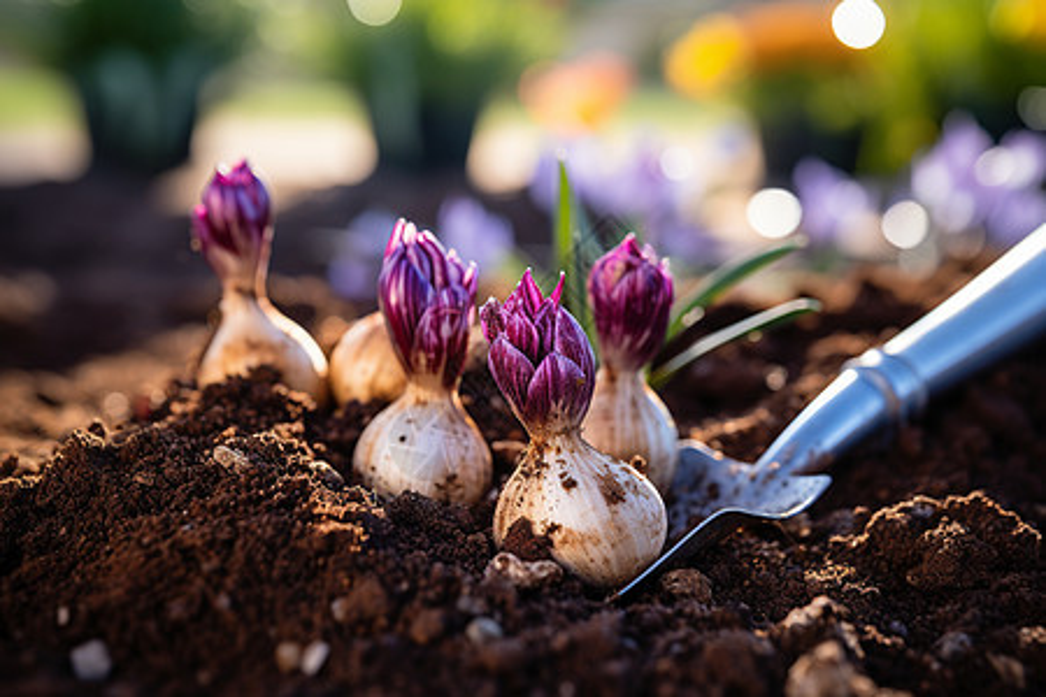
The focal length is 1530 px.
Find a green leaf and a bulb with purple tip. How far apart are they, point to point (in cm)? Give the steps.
Green leaf: pixel (572, 252), depth: about 43.3 cm
Bulb with purple tip: pixel (556, 451), depth: about 36.3 cm
Gap across the image: about 5.2 cm
Depth gap = 43.3 - 36.3 = 7.0 cm
Straight-line distance = sqrt(gap across the image^2 + depth gap^2) = sqrt(5.2^2 + 7.0^2) = 8.7 cm
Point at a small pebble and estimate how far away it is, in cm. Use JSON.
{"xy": [521, 570], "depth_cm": 34.8}
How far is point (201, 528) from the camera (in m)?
0.349
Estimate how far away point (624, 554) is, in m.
0.357
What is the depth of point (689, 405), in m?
0.485
